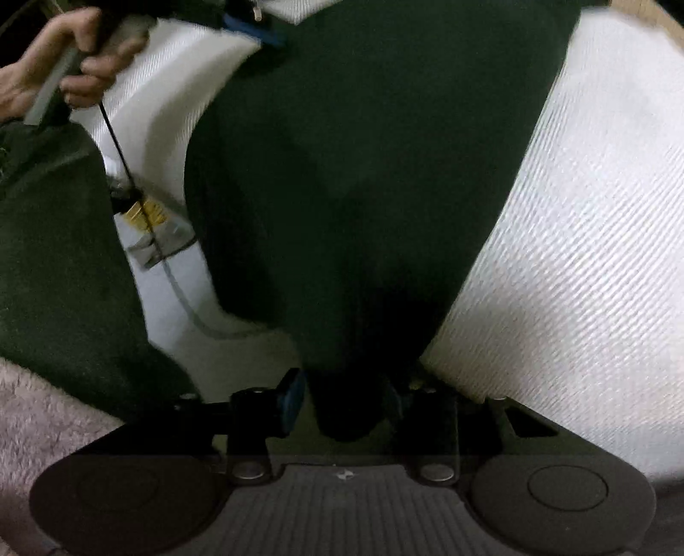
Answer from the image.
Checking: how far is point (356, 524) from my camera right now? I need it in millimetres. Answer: 43 millimetres
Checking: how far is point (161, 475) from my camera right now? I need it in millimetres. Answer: 50 millimetres
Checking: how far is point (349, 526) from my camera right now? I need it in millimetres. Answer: 42 millimetres
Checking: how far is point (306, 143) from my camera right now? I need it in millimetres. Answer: 184 millimetres
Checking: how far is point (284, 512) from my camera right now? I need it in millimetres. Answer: 45 millimetres
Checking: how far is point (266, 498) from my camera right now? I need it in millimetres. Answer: 48 millimetres
